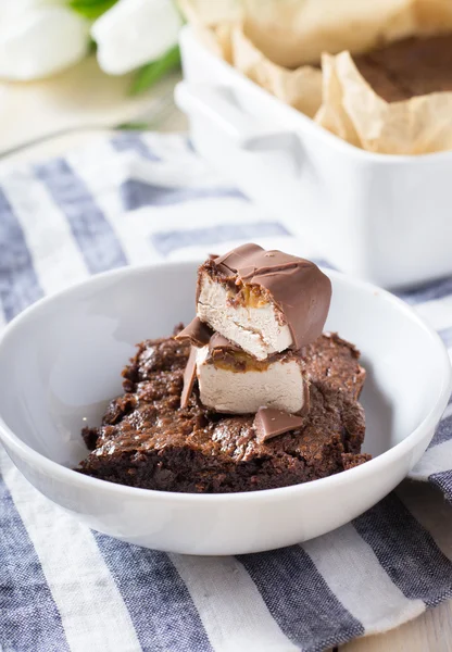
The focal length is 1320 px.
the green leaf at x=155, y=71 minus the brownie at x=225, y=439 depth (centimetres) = 29.7
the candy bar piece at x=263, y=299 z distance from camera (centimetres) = 35.8
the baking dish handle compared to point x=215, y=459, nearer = point x=215, y=459
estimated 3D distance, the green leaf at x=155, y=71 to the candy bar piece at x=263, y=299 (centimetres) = 33.1
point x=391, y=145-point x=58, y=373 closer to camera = point x=58, y=373
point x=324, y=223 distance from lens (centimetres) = 50.2
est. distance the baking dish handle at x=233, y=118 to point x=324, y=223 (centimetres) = 5.3
